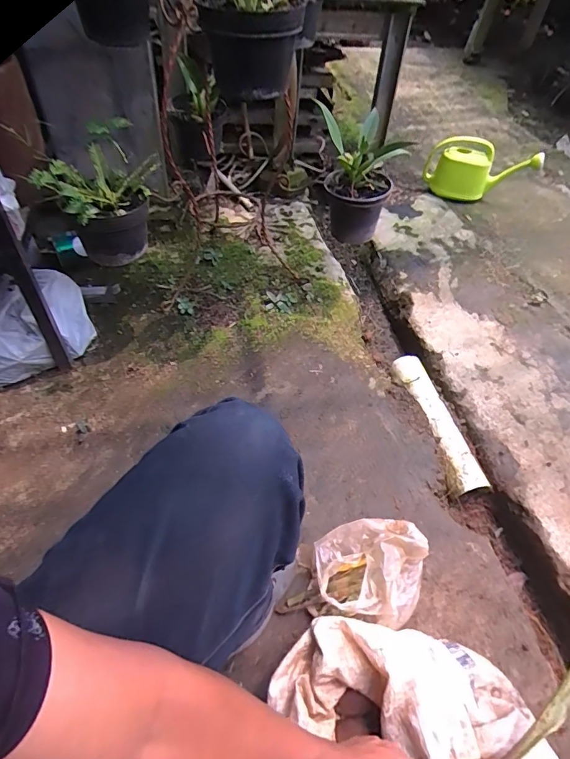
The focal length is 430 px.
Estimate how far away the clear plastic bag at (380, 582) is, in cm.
73.4
